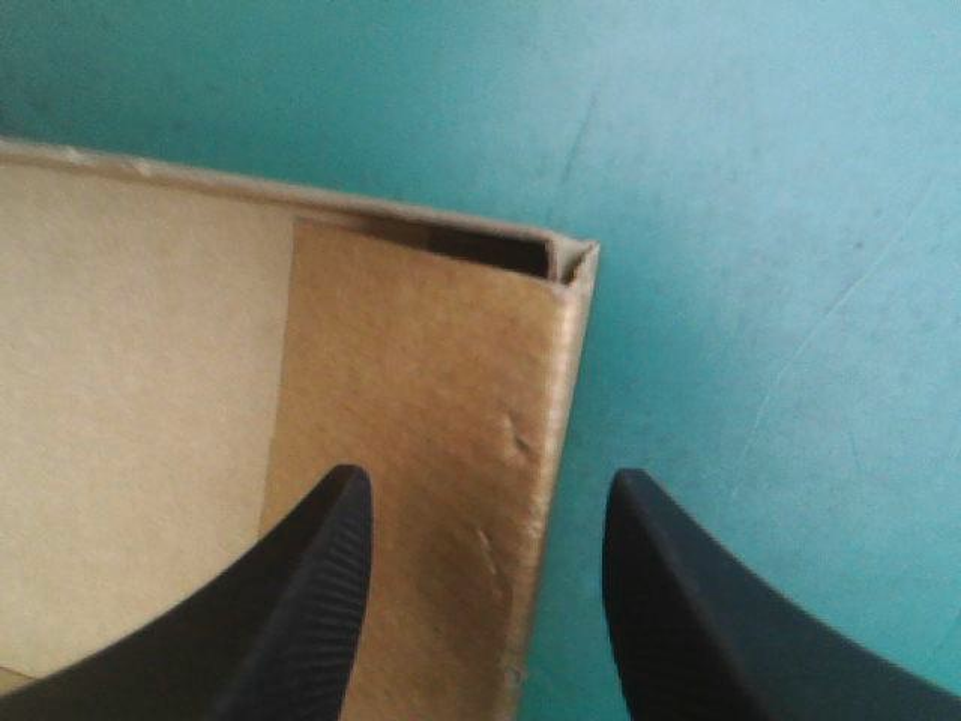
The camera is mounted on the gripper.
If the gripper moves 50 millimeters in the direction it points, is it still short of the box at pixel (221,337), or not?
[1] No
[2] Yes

[2] Yes

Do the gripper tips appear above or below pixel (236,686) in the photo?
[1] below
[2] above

[2] above

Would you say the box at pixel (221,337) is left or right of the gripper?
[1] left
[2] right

[1] left

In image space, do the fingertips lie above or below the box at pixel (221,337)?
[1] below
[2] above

[1] below

